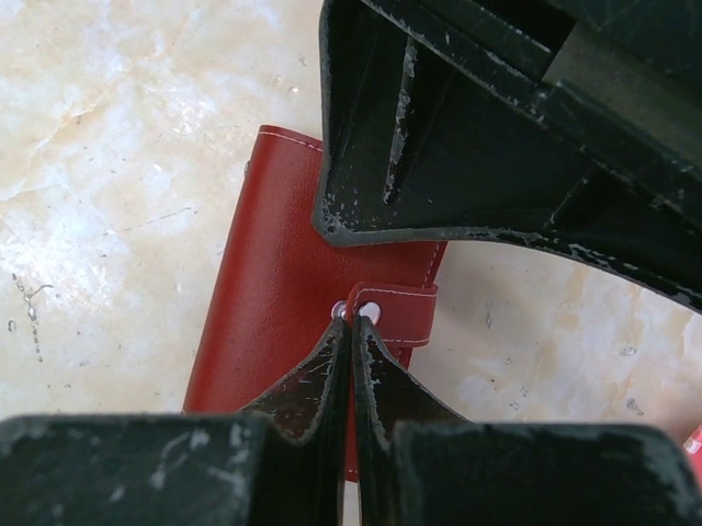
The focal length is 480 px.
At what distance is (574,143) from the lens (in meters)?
0.065

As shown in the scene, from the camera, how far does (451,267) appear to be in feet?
0.625

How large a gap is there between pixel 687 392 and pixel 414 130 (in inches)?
7.68

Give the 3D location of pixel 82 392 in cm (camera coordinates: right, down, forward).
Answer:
(-9.7, 4.7, 17.3)

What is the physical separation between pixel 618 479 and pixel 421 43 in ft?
0.235

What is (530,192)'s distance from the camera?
0.296 feet

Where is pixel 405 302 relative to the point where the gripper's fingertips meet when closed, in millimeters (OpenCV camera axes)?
(17, -8, 6)

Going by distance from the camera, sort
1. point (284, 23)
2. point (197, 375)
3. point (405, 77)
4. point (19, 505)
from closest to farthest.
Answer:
point (19, 505), point (405, 77), point (197, 375), point (284, 23)

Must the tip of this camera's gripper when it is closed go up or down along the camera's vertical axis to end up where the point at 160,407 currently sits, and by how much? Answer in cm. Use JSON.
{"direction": "down", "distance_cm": 3.2}

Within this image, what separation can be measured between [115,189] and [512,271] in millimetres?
156

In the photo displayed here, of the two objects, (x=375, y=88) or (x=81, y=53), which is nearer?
(x=375, y=88)

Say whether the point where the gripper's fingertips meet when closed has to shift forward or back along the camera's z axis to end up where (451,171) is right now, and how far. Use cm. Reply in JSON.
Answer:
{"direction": "back", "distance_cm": 4.6}

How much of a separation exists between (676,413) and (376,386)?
18.8 centimetres

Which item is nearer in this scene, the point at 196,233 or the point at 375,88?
the point at 375,88

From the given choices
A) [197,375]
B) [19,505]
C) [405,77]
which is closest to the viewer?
[19,505]

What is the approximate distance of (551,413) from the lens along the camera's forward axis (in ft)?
0.653

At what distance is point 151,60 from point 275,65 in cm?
4.4

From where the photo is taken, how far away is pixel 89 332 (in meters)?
0.173

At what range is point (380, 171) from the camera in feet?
0.393

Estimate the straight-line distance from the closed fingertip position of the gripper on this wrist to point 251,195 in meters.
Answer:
0.057

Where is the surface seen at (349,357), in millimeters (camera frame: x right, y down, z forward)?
(0, 23, 116)

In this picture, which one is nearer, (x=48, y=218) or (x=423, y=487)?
(x=423, y=487)

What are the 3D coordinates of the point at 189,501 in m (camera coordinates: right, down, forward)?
(-0.010, 0.015, 0.030)

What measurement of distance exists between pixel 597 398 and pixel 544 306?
4.9 cm

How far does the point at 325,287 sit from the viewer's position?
15.4cm

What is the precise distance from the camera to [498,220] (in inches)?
3.71

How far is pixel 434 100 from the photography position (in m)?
0.098
